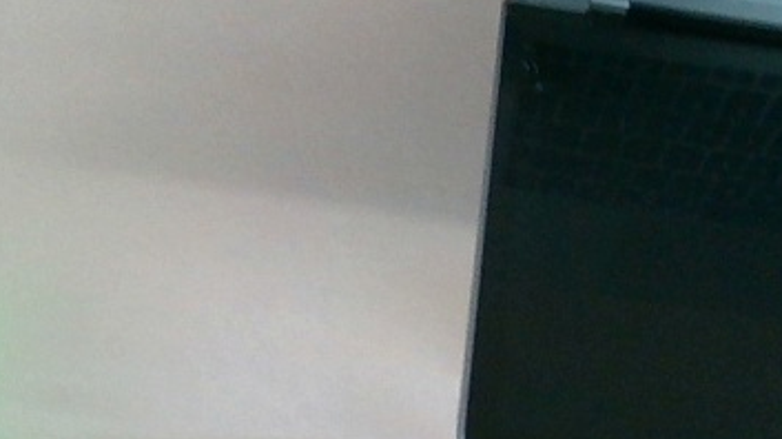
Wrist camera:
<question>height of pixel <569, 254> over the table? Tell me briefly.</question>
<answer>Its height is 5.2 inches.</answer>
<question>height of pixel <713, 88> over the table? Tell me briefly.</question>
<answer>Its height is 1.5 inches.</answer>
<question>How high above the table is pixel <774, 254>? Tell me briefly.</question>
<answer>It's 4.7 inches up.</answer>
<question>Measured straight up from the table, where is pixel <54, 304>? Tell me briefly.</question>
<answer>It's 0.0 inches up.</answer>
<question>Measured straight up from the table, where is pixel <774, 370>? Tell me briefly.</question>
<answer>Its height is 6.4 inches.</answer>
